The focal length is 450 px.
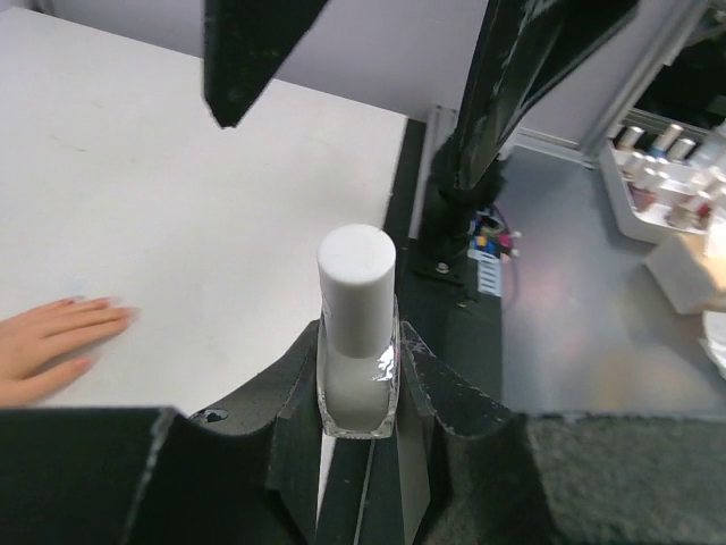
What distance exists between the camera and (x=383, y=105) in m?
0.83

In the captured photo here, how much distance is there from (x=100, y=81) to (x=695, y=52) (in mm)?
2770

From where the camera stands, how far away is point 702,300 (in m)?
0.58

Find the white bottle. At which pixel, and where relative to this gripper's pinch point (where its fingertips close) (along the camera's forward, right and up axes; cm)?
[356, 284], offset (-6.1, 0.0, 1.6)

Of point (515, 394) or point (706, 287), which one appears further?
point (706, 287)

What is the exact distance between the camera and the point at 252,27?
0.395ft

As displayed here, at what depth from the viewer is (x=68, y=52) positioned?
0.70m

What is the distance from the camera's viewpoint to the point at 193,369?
441 mm

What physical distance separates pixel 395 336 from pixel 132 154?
604mm

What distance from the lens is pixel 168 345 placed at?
0.45 meters

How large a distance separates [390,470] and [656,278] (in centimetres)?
50.0

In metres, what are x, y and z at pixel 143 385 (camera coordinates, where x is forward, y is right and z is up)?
(0.422, -0.212, -0.101)

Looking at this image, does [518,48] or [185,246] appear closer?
[518,48]

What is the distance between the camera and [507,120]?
0.11 meters

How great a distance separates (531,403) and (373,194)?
0.35 m

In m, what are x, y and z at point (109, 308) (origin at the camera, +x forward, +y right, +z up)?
(0.449, -0.260, -0.029)

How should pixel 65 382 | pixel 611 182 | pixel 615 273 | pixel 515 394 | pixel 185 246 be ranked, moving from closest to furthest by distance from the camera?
pixel 65 382, pixel 515 394, pixel 185 246, pixel 615 273, pixel 611 182

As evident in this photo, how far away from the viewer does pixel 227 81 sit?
0.409 feet

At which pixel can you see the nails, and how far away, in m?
(131, 311), 0.463 m
